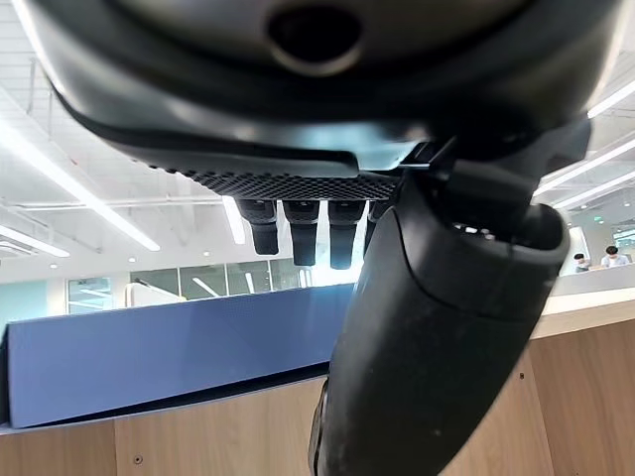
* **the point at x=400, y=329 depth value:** 6.3 centimetres
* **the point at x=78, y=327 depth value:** 11.5 centimetres
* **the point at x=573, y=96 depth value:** 4.9 centimetres
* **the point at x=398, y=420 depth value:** 6.9 centimetres
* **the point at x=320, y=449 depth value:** 8.9 centimetres
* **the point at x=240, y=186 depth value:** 8.2 centimetres
